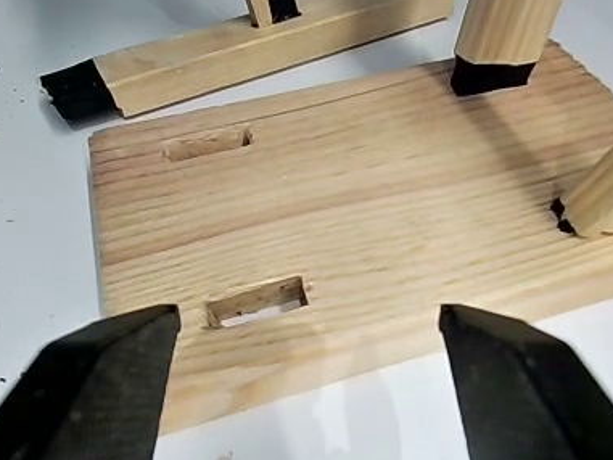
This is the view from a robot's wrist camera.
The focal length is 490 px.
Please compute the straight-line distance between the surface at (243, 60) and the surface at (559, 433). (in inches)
Roughly 9.9 inches.
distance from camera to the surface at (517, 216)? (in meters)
Roughly 0.180 meters.
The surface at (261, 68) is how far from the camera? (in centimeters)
Roughly 28.1 centimeters.
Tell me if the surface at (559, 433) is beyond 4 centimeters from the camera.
Yes.
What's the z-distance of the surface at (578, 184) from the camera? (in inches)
Roughly 6.9 inches.
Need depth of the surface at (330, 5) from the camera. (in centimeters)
Roughly 29.5 centimeters.
